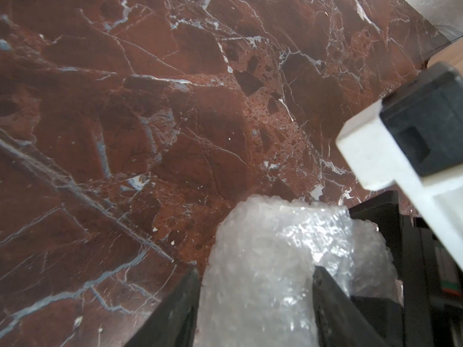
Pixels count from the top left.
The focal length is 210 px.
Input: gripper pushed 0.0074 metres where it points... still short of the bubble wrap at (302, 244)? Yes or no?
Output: yes
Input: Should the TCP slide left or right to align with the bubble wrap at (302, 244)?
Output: right
